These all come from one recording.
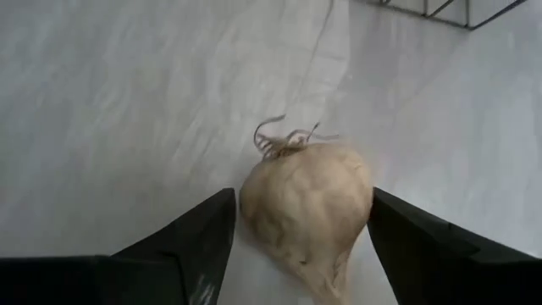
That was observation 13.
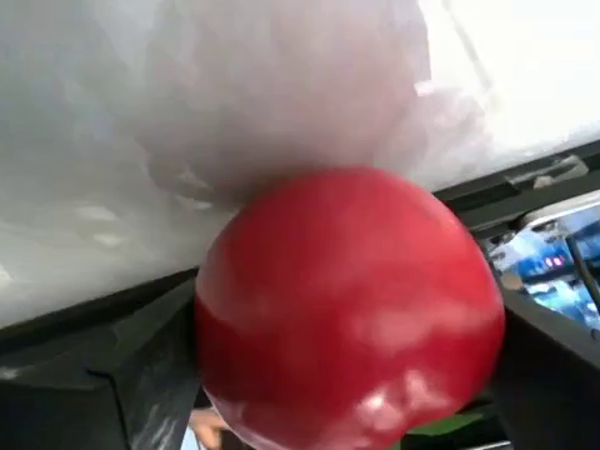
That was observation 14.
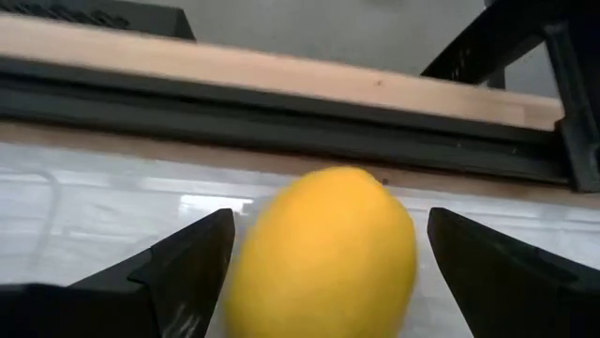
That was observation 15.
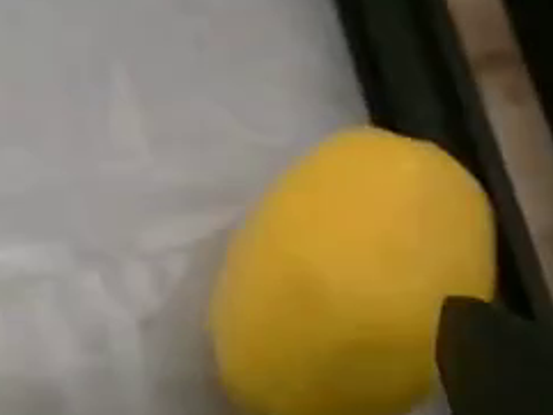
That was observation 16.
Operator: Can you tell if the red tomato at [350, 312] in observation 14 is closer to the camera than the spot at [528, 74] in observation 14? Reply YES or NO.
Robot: YES.
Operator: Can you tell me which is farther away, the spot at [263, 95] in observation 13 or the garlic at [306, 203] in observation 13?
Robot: The spot at [263, 95] in observation 13.
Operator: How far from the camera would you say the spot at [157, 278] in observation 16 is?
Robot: 18.5 cm.
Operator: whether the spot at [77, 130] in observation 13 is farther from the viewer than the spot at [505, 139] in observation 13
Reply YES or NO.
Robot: NO.
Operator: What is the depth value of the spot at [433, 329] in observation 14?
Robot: 7.0 cm.
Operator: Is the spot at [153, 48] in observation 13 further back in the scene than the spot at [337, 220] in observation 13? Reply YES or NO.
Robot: YES.
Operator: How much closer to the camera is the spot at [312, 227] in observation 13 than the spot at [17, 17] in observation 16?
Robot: 10.4 cm.
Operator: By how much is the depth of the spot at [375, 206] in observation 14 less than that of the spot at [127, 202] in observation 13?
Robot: 4.0 cm.
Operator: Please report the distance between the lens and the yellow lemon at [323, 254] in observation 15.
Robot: 8.8 cm.
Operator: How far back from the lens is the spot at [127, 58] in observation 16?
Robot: 20.0 cm.
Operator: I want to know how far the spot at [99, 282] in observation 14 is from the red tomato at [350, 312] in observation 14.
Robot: 13.5 cm.
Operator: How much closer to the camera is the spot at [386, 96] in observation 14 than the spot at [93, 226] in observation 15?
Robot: 2.6 cm.
